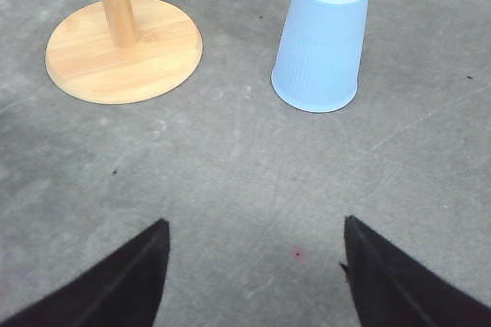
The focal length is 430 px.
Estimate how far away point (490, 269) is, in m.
0.31
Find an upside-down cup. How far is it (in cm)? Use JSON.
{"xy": [323, 37], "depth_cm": 34.4}
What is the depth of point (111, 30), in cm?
40.9
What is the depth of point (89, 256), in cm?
30.3
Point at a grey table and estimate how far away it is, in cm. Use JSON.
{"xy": [441, 187], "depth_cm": 35.1}
